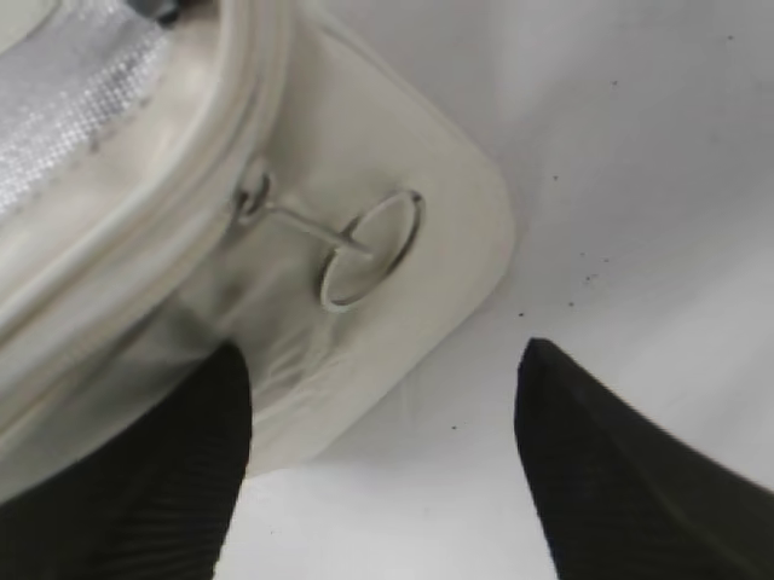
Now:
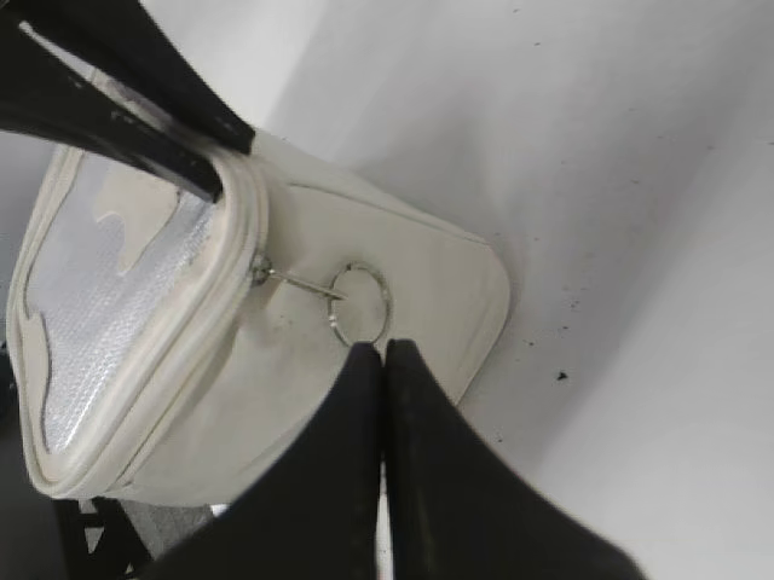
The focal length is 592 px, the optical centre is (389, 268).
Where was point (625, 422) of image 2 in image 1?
hidden
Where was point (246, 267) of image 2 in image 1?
[229, 189]
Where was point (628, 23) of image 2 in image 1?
out of view
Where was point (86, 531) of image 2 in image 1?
out of view
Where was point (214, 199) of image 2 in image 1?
[167, 17]
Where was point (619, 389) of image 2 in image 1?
[641, 401]
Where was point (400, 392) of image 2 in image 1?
on the gripper
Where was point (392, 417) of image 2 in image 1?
on the gripper
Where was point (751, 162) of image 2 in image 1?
out of view
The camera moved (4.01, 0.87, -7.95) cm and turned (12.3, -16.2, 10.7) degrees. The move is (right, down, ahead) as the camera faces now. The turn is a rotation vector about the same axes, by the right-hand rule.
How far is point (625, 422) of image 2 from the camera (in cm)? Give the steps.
In image 1: hidden, so can't triangulate
Depth ≈ 20.4 cm
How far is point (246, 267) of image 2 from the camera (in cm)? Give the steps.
In image 1: (229, 189)
Lens distortion: small
Corrected for the turn = (229, 189) rotated by (-12.3, 16.2, -10.7) degrees = (400, 332)
Disparity in x = 400 − 246 = 154 px
Pixels from centre = 400 − 389 = 11 px
Depth = (focal length × move right − pixels from centre × move ahead) ÷ disparity = (592 × 4.01 − 11 × (-7.95)) ÷ 154 = (2373.92 − (-87.45)) ÷ 154 = 2461.37 ÷ 154 = 16.0 cm
